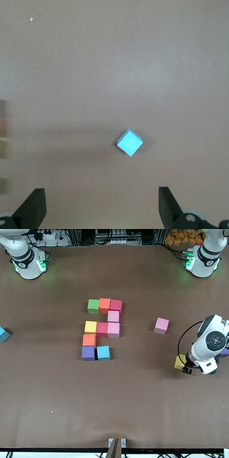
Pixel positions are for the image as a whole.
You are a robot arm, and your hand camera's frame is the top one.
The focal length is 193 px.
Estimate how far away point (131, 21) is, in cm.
62.1
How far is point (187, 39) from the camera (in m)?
0.63
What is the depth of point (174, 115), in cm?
65.9
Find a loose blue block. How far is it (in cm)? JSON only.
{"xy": [129, 142], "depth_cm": 61.3}
